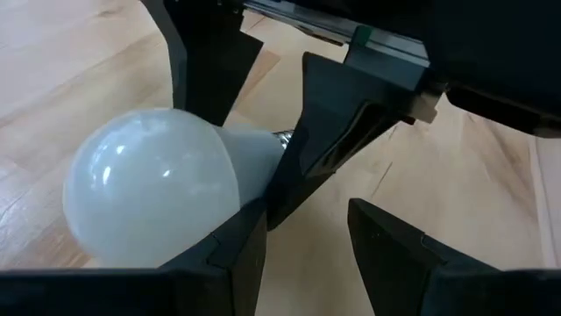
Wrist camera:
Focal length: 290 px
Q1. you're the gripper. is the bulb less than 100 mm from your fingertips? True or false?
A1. true

